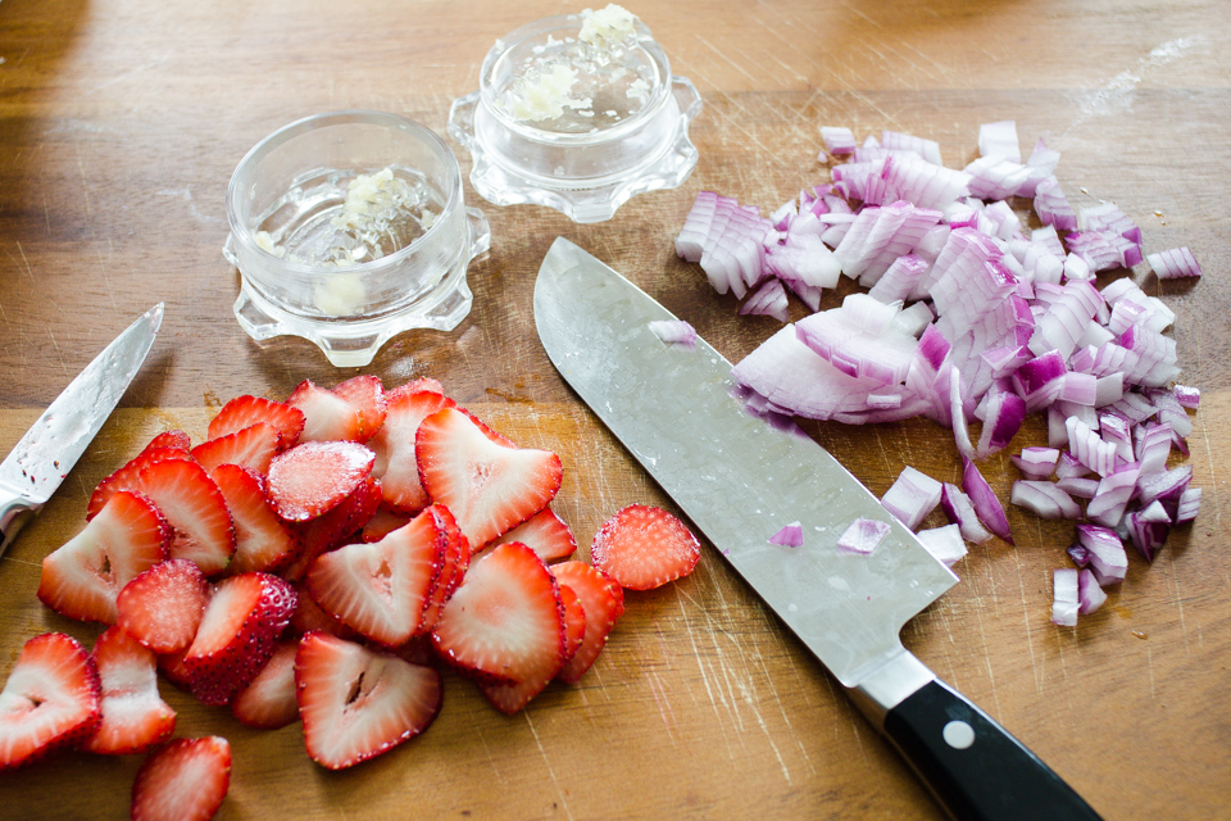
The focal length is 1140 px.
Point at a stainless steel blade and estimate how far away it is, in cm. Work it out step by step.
Location: (735, 470)
Endpoints: (543, 262), (920, 674)
Apparent size = sqrt((920 - 543)^2 + (674 - 262)^2) = 558 px
Physical size ≈ 15.9 cm
Depth = focal length * physical size / apparent size = 1140 * 15.9 / 558 = 32.5 cm
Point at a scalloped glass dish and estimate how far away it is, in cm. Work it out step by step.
Location: (351, 235)
Endpoints: (223, 248), (485, 222)
Apparent size = sqrt((485 - 223)^2 + (248 - 222)^2) = 263 px
Physical size ≈ 8.6 cm
Depth = focal length * physical size / apparent size = 1140 * 8.6 / 263 = 37.3 cm
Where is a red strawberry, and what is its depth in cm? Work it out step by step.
Location: (505, 625)
Endpoints: (503, 544), (507, 711)
Apparent size = sqrt((507 - 503)^2 + (711 - 544)^2) = 167 px
Physical size ≈ 4.2 cm
Depth = focal length * physical size / apparent size = 1140 * 4.2 / 167 = 28.7 cm
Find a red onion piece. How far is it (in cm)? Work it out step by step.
Location: (985, 500)
Endpoints: (962, 458), (1009, 543)
Apparent size = sqrt((1009 - 962)^2 + (543 - 458)^2) = 97 px
Physical size ≈ 2.8 cm
Depth = focal length * physical size / apparent size = 1140 * 2.8 / 97 = 32.9 cm
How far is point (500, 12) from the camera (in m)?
0.456
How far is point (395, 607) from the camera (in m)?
0.288
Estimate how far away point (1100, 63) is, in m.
0.435
